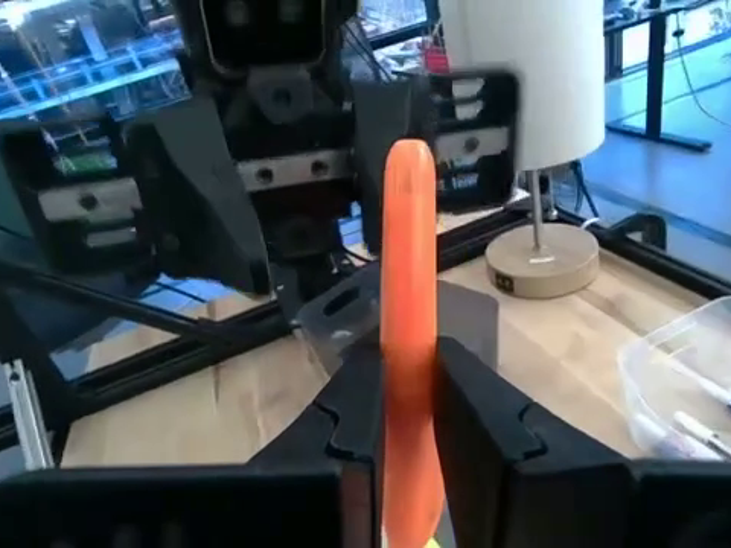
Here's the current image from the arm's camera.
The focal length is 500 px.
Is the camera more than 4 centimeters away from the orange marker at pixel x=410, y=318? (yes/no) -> yes
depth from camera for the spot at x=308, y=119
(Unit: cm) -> around 18.0 centimeters
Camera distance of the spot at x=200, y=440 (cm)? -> around 54.2 centimeters
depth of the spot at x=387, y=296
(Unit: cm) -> around 10.1 centimeters
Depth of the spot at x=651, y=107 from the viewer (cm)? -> around 314.5 centimeters
